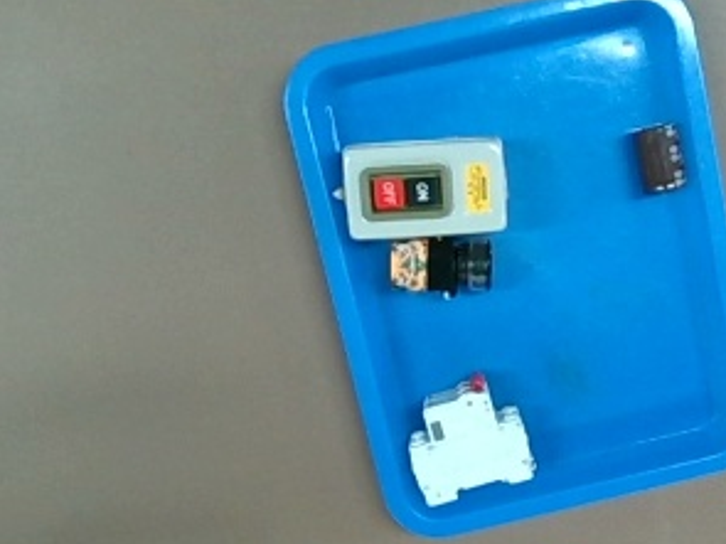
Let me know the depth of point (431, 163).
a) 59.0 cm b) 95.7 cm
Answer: a)
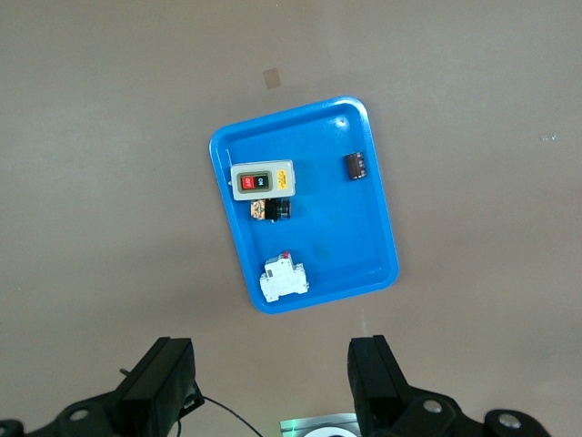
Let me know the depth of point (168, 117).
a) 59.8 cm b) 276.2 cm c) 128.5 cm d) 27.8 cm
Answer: a)
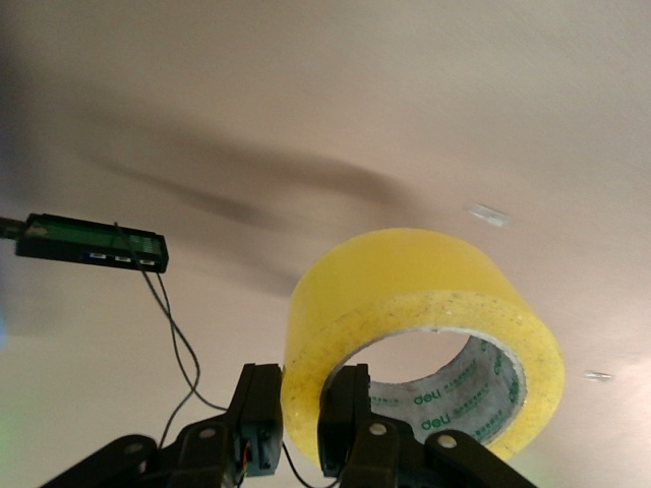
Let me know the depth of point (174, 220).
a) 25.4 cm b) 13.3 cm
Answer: a)
